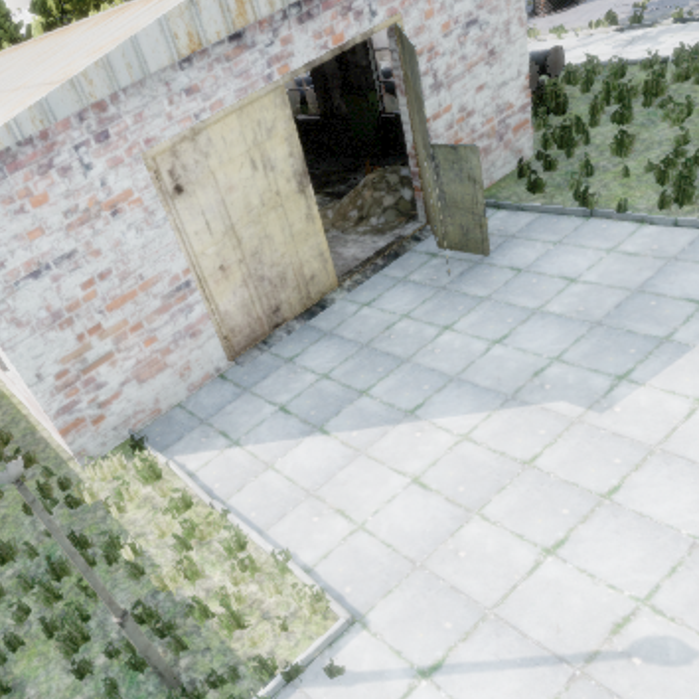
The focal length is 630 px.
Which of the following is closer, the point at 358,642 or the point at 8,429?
the point at 358,642

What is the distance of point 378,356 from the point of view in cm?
1119

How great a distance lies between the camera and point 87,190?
9.55 metres

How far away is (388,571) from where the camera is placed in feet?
24.0

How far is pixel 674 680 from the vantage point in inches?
226

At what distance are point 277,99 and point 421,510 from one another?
24.4 feet

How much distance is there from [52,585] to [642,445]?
7.81 m

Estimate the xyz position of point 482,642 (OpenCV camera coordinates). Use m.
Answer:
(1.35, 3.01, 6.35)

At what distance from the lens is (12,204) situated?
8.85 metres

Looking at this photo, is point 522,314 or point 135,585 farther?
point 522,314

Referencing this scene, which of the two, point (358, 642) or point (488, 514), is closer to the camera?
point (358, 642)

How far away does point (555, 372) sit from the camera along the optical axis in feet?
31.9

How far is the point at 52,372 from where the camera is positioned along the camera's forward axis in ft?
31.9

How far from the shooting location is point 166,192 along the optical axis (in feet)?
34.3

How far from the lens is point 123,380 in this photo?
10.6 metres

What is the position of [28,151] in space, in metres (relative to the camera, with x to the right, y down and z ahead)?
(-4.56, -2.77, 8.87)

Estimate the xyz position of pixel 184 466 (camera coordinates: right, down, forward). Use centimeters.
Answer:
(-270, 193, 986)

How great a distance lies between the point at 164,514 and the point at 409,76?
8712 mm

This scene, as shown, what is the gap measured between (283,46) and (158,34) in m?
2.42

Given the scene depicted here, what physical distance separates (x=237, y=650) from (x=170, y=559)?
195 cm

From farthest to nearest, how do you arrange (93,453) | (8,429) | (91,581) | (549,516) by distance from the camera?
(8,429) > (93,453) > (549,516) > (91,581)

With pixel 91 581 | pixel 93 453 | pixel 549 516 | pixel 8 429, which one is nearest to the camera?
pixel 91 581

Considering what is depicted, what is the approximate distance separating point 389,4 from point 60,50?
20.0ft
